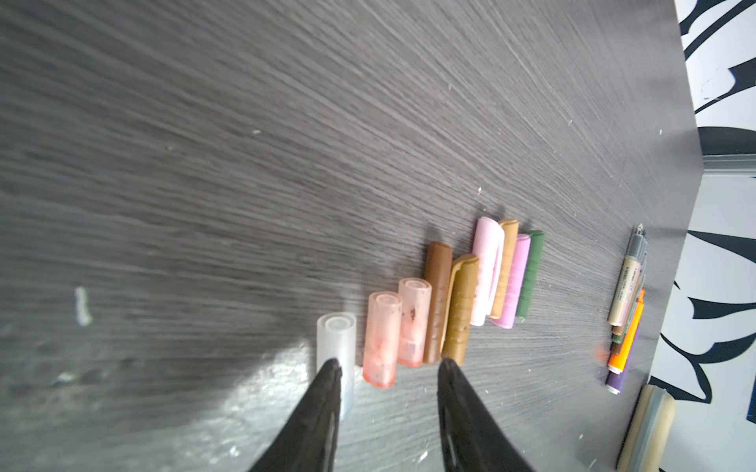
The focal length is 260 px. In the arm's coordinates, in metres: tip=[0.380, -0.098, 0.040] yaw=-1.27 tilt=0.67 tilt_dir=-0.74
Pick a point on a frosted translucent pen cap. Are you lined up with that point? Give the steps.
Frosted translucent pen cap: pixel (337, 325)
Where the gripper would land, going straight down: (359, 351)
Offset right in the image ≈ -0.008 m
Offset up in the image ≈ 0.013 m
Image right, in the arm's axes = (cos(yaw), sin(yaw)) = (cos(-1.27), sin(-1.27)) = (0.296, -0.955)
Image up, in the arm's axes = (-sin(yaw), cos(yaw)) = (0.955, 0.296)
Move = offset right · image right + offset up · image up = -0.008 · (0.296, -0.955) + 0.013 · (0.955, 0.296) = (0.010, 0.011) m
New position = tip + move = (0.380, -0.098) + (0.010, 0.011) = (0.390, -0.087) m
Distance to move = √(0.010² + 0.011²) = 0.015 m
Lined up (within 0.02 m)? 0.015 < 0.02, so yes
